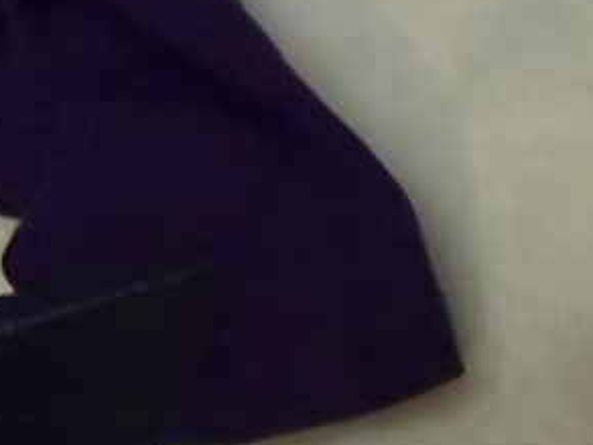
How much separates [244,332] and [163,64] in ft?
0.257

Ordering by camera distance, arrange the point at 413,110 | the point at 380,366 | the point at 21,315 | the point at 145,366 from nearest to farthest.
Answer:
1. the point at 21,315
2. the point at 145,366
3. the point at 380,366
4. the point at 413,110

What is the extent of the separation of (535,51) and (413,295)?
76 mm

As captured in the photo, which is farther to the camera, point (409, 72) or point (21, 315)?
point (409, 72)

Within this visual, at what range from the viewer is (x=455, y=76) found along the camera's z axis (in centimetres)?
18.4

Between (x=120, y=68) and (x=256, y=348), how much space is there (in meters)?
0.091

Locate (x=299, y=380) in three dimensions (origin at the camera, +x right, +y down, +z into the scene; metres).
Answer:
(0.000, 0.038, 0.165)

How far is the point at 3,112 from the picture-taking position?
21.4 centimetres

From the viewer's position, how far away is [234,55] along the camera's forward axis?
0.588 ft

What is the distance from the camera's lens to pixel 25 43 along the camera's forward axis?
21.4 cm

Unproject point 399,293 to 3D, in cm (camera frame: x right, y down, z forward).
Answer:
(2.3, 1.7, 16.1)

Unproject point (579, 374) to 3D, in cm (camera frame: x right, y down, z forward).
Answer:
(6.5, 3.8, 15.4)

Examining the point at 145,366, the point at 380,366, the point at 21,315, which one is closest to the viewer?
the point at 21,315

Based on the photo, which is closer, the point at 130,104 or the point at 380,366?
the point at 380,366

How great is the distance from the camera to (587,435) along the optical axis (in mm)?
150

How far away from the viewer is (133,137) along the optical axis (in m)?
0.185

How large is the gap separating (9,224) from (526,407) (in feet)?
0.556

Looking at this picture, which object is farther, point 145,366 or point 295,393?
point 295,393

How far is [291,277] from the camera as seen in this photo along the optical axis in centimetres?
16.7

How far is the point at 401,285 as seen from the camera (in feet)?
0.529

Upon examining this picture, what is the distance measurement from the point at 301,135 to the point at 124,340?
0.315ft

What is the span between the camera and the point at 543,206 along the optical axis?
0.548 feet
